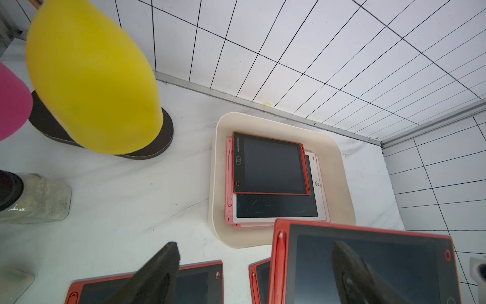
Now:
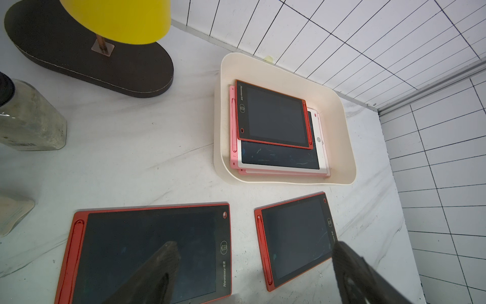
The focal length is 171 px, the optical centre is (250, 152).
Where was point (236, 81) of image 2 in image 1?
[233, 133]
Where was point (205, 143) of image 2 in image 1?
[201, 198]
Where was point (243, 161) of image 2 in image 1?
[238, 215]
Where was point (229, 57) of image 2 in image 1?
[226, 116]
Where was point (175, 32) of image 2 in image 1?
[176, 91]
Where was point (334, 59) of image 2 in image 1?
[331, 103]
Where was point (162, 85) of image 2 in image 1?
[162, 146]
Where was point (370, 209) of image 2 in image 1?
hidden
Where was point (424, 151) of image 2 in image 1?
[432, 189]
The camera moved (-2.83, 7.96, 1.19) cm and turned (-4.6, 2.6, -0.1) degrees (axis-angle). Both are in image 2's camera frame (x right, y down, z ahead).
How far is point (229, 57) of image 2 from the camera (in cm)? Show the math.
Match in image 1: (226, 116)
Lens distortion: small, but non-square pixels can throw off triangulation
Depth by eye: about 34.4 cm
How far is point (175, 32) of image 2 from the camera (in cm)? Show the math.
Match in image 1: (176, 91)
Lens distortion: small, but non-square pixels can throw off triangulation
Depth by eye: about 38.3 cm
